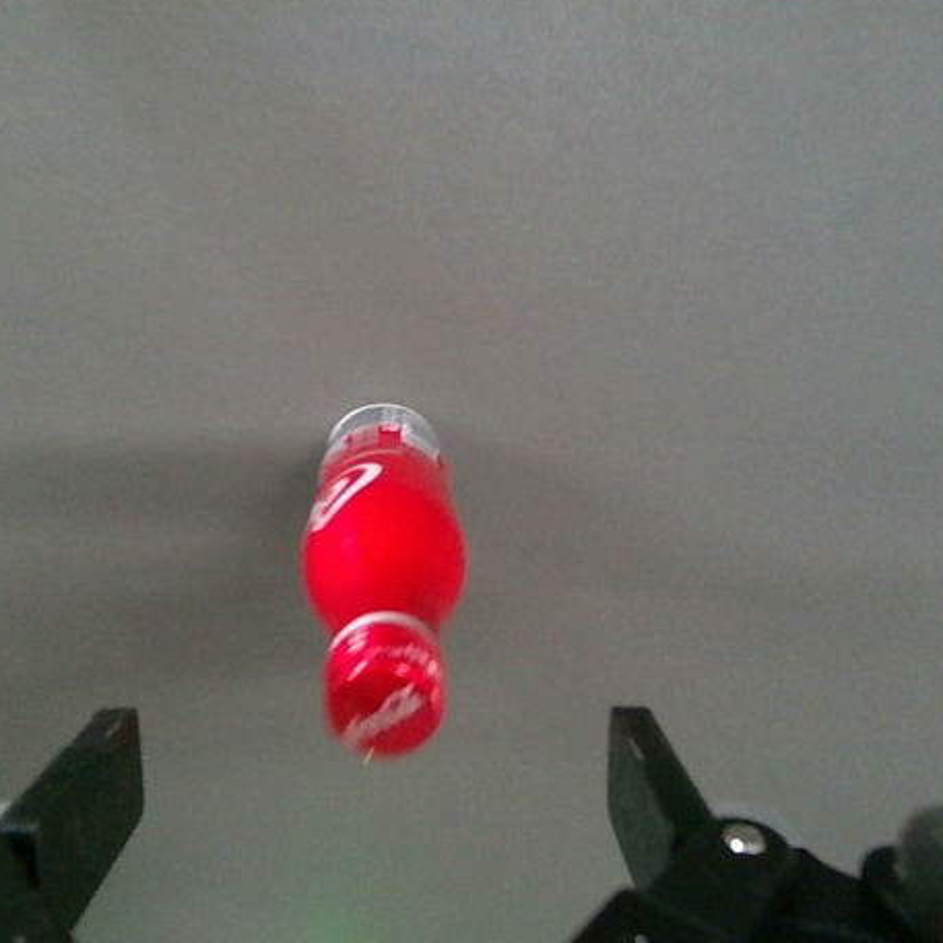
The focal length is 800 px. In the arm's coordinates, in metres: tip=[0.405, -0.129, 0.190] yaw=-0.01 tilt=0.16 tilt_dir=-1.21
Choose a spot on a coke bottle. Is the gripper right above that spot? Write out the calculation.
Coke bottle: at (384, 572)
Going straight down, the gripper lands at: (365, 722)
Offset right in the image ≈ 0.005 m
Offset up in the image ≈ 0.010 m
Image right, in the arm's axes = (cos(yaw), sin(yaw)) = (cos(-0.01), sin(-0.01)) = (1.000, -0.010)
Image up, in the arm's axes = (-sin(yaw), cos(yaw)) = (0.010, 1.000)
Move = offset right × image right + offset up × image up = 0.005 × (1.000, -0.010) + 0.010 × (0.010, 1.000) = (0.005, 0.010) m
New position = tip + move = (0.405, -0.129) + (0.005, 0.010) = (0.410, -0.119) m
Distance to move = √(0.005² + 0.010²) = 0.011 m
Lined up (within 0.02 m)? 0.011 < 0.02, so yes
